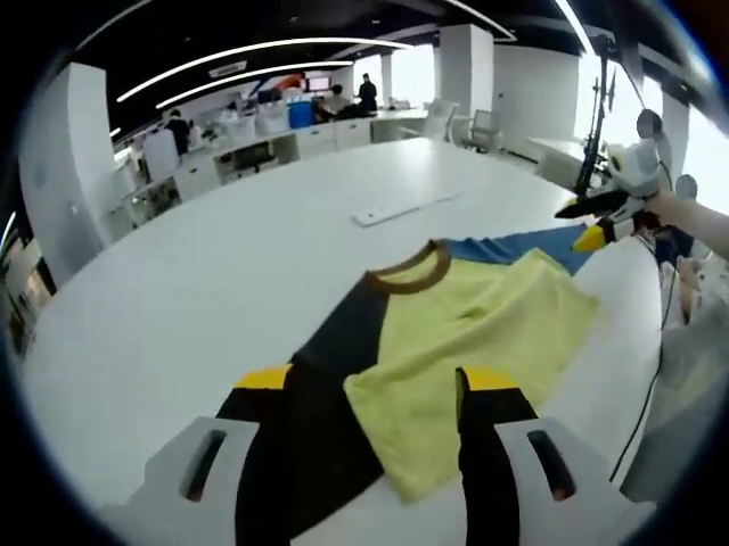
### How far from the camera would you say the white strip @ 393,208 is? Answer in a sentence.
The distance from the camera to the white strip @ 393,208 is 0.492 m.

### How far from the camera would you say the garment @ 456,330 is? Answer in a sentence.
The distance from the camera to the garment @ 456,330 is 0.229 m.

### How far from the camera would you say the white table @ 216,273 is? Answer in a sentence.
The distance from the camera to the white table @ 216,273 is 0.355 m.

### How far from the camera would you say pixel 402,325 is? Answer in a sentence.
The distance from the camera to pixel 402,325 is 0.267 m.

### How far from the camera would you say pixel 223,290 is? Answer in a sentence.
The distance from the camera to pixel 223,290 is 0.323 m.

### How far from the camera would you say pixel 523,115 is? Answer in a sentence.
The distance from the camera to pixel 523,115 is 3.247 m.

